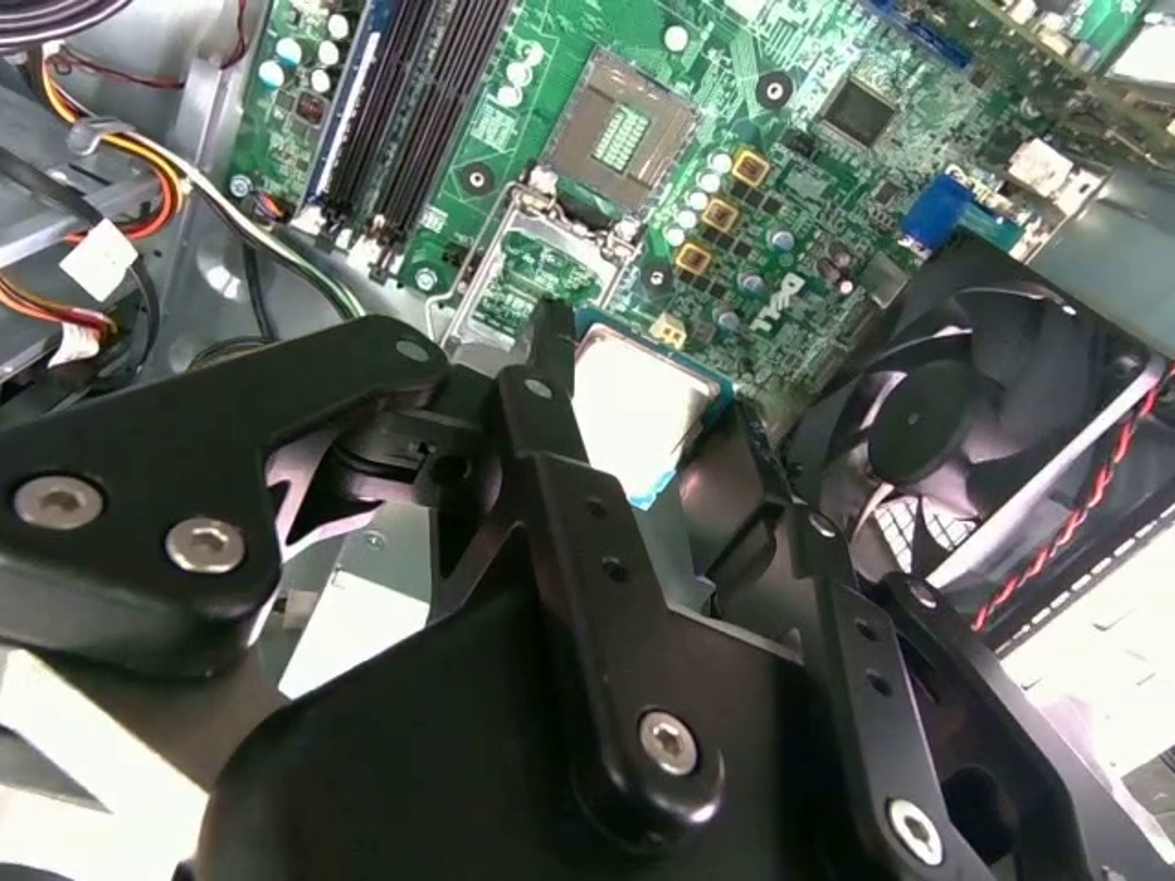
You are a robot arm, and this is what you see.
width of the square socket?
Roughly 0.04 m
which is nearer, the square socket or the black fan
The black fan
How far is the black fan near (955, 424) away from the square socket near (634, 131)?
Roughly 0.14 m
